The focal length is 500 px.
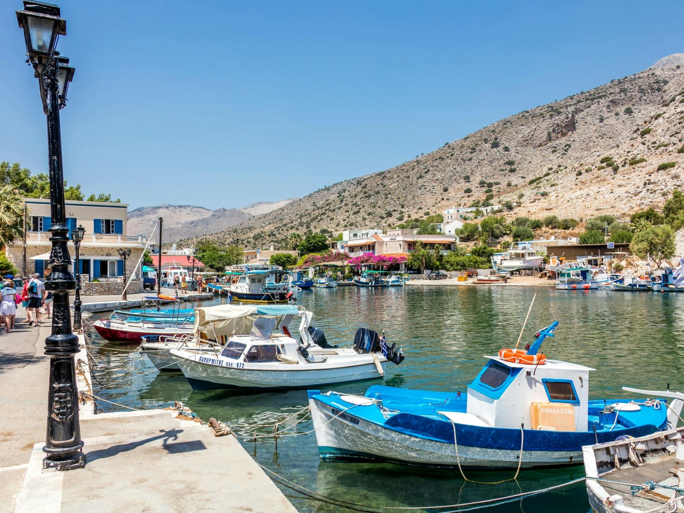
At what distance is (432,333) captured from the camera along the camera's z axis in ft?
95.7

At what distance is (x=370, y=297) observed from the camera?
58.2 meters

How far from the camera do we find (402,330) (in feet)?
102

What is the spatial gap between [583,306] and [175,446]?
45.0 meters

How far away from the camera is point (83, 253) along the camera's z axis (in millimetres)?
44668

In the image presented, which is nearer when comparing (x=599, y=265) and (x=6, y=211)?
(x=6, y=211)

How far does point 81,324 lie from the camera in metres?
21.9

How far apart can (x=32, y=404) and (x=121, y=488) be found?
5.29m

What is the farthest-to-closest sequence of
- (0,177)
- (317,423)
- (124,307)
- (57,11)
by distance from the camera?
(0,177) > (124,307) > (317,423) > (57,11)

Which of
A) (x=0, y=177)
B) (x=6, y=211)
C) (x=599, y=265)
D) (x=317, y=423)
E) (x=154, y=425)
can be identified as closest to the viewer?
(x=154, y=425)

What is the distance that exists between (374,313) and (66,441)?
3551 cm

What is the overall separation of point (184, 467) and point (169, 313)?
2183 cm

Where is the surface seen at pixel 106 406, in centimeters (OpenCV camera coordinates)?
(-658, 419, 1387)

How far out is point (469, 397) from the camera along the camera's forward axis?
11.0 meters

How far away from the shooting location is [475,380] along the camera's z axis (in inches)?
426

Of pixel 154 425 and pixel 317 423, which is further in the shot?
pixel 317 423

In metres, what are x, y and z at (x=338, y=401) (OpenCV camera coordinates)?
(-0.08, 3.25, 11.17)

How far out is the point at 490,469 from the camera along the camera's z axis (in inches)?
400

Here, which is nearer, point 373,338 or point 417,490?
point 417,490

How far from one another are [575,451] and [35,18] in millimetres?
11593

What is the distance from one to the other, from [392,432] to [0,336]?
15.7m

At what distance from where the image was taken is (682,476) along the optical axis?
711 centimetres

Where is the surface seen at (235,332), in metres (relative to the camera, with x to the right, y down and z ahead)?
(-3.95, 2.82, 18.49)
